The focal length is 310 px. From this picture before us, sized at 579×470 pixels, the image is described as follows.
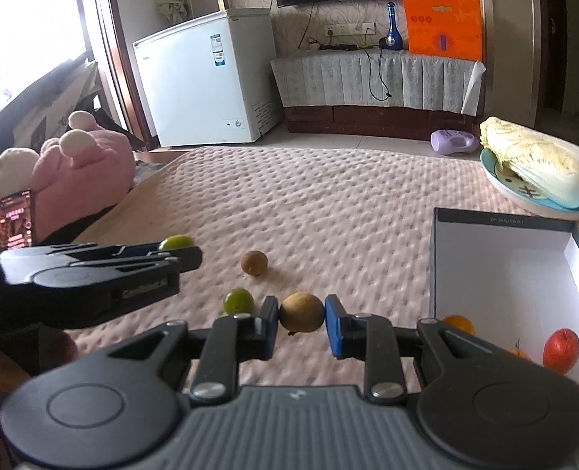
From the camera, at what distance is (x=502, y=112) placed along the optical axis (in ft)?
4.921

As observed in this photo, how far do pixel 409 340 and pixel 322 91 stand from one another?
1.780 meters

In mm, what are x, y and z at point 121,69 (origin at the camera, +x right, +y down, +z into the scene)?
(-1254, -1213, 1754)

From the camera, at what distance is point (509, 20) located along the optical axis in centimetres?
110.4

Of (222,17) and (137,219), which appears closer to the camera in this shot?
(137,219)

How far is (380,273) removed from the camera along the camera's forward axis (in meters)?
0.275

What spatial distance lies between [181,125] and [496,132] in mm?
1967

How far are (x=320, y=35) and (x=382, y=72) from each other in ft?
2.226

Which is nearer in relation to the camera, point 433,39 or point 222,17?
point 433,39

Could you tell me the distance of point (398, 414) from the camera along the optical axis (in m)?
0.048

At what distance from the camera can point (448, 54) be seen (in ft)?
3.931

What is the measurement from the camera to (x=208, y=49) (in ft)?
4.837

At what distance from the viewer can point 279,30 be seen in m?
1.823

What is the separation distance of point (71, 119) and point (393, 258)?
25.83 inches

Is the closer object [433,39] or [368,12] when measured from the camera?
[433,39]

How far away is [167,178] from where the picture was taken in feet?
1.702

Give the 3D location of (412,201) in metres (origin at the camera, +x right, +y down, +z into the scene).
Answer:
(0.153, -0.042, 0.356)

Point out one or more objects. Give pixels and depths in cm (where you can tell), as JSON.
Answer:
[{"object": "orange fruit", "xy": [461, 324]}, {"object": "small green fruit", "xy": [238, 301], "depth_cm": 24.8}, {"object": "small brown fruit", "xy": [255, 262], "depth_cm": 29.1}, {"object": "red round fruit", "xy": [562, 350]}, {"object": "round yellow-brown fruit", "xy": [302, 311], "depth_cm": 12.8}, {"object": "pale napa cabbage", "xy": [541, 163], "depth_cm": 28.2}]
